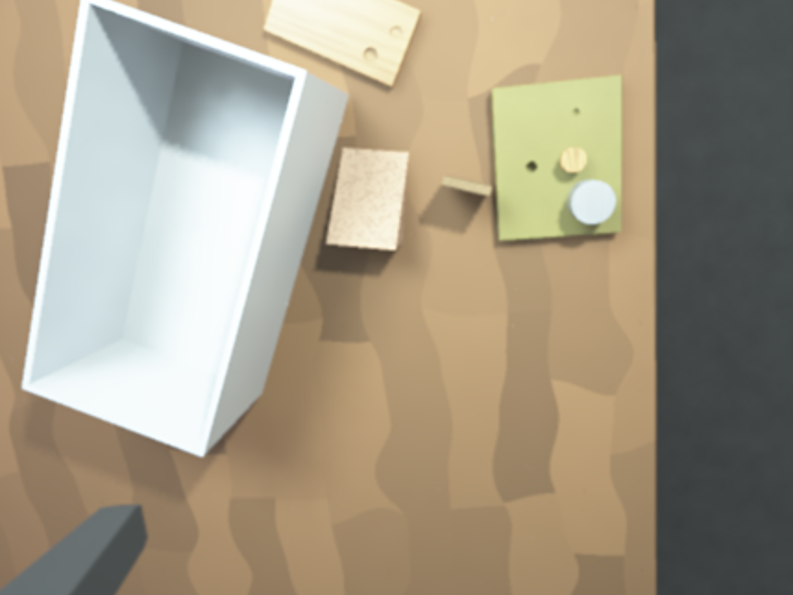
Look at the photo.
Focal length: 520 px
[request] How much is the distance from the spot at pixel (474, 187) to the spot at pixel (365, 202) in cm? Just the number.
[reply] 9.3
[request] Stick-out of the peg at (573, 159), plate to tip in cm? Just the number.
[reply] 1.4
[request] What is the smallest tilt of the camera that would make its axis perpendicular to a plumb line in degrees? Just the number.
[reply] 73
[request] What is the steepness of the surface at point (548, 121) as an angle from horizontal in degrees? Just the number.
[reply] 0
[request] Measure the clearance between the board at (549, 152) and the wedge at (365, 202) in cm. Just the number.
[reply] 7.0
